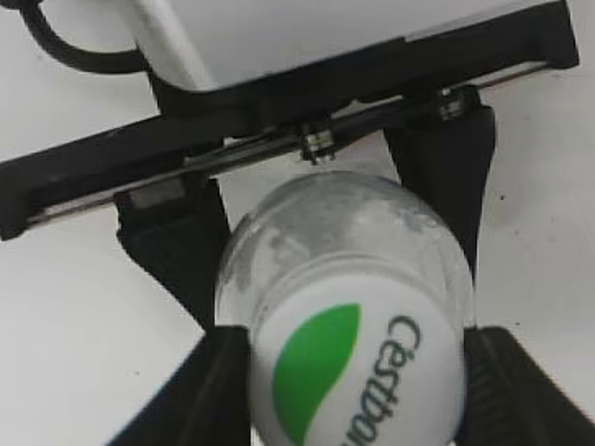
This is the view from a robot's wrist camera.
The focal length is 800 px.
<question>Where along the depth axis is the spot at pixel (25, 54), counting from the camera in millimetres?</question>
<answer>281</answer>
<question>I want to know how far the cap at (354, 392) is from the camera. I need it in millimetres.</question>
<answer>113</answer>
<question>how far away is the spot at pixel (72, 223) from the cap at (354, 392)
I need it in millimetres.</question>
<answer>196</answer>
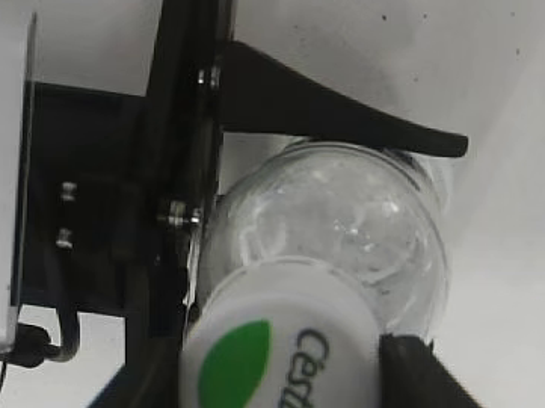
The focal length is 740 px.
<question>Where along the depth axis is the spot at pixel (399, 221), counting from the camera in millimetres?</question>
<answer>167</answer>
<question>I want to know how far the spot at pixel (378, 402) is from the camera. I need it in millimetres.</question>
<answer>110</answer>
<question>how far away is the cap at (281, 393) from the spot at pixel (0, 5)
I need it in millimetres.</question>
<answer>89</answer>
